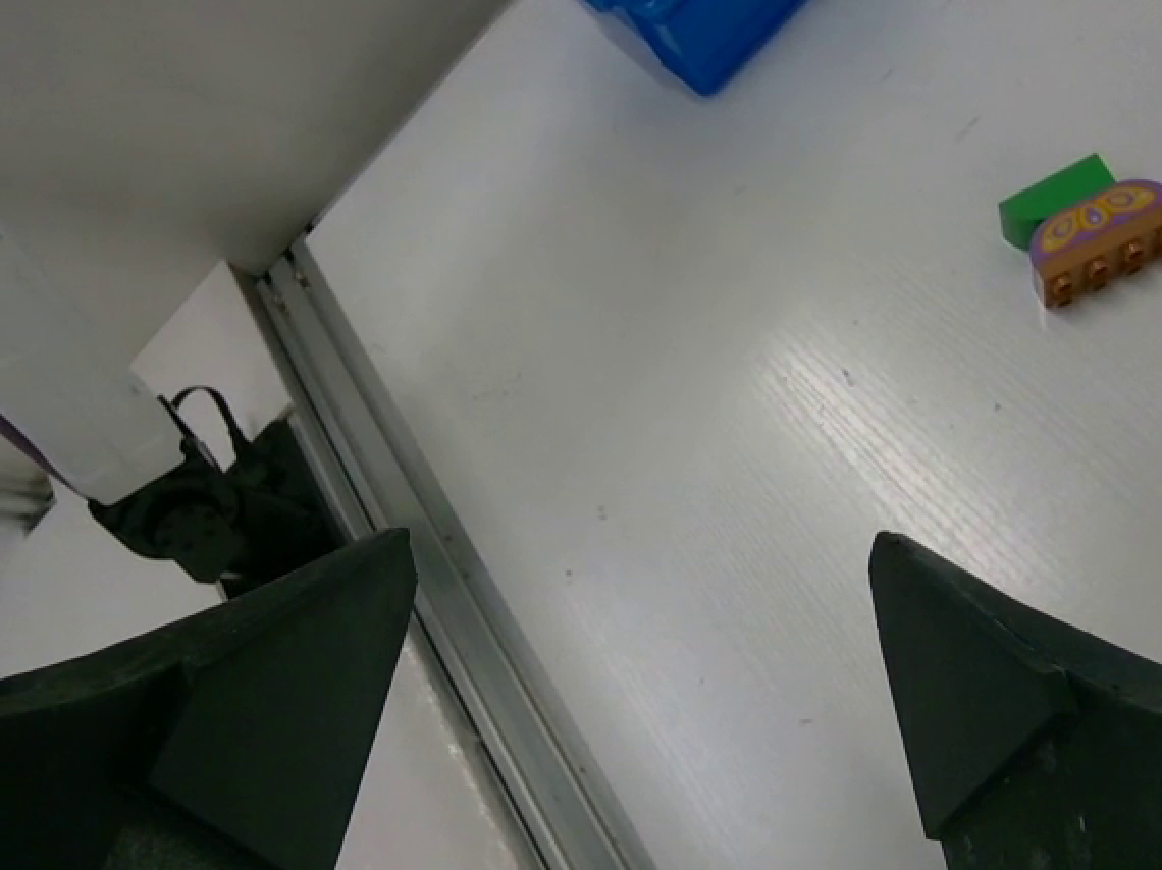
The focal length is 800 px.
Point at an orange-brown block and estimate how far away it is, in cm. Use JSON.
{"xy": [1126, 227], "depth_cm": 35.3}
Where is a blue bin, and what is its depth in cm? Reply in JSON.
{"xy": [704, 15], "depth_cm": 46.9}
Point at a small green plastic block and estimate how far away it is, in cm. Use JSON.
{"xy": [1026, 208], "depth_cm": 37.6}
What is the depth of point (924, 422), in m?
0.401
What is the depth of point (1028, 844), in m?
0.083
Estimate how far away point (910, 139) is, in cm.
44.7
